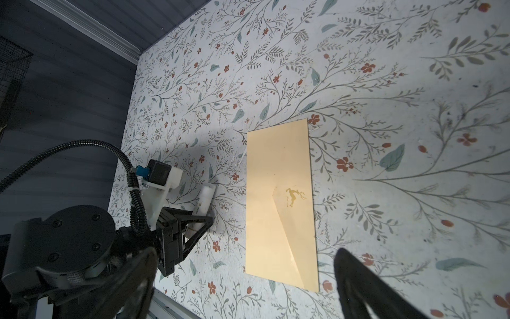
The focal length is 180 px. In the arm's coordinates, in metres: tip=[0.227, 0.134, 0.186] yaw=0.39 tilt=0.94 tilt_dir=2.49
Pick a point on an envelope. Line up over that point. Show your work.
Envelope: at (280, 226)
Spot straight below the gripper: (321, 232)
Error right in the picture ≈ -0.054 m
Error up in the picture ≈ 0.006 m
Picture right, in the arm's axes = (cos(yaw), sin(yaw)) = (cos(0.39), sin(0.39)) = (0.925, 0.380)
Picture up, in the arm's axes = (-sin(yaw), cos(yaw)) = (-0.380, 0.925)
Move = error right * picture right + error up * picture up = -0.054 * (0.925, 0.380) + 0.006 * (-0.380, 0.925) = (-0.052, -0.015) m
Target = tip + move = (0.227, 0.134) + (-0.052, -0.015) = (0.175, 0.119) m
Distance to move = sqrt((-0.052)^2 + (-0.015)^2) = 0.054 m
Lined up already (within 0.02 m)? 0.054 >= 0.02, so no
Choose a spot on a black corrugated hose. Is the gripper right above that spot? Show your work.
Black corrugated hose: at (137, 213)
Spot straight below the gripper: (321, 232)
Error right in the picture ≈ -0.191 m
Error up in the picture ≈ 0.024 m
Picture right, in the arm's axes = (cos(yaw), sin(yaw)) = (cos(0.39), sin(0.39)) = (0.925, 0.380)
Picture up, in the arm's axes = (-sin(yaw), cos(yaw)) = (-0.380, 0.925)
Move = error right * picture right + error up * picture up = -0.191 * (0.925, 0.380) + 0.024 * (-0.380, 0.925) = (-0.186, -0.050) m
Target = tip + move = (0.227, 0.134) + (-0.186, -0.050) = (0.041, 0.084) m
Distance to move = sqrt((-0.186)^2 + (-0.050)^2) = 0.193 m
Lined up (within 0.02 m)? 0.193 >= 0.02, so no
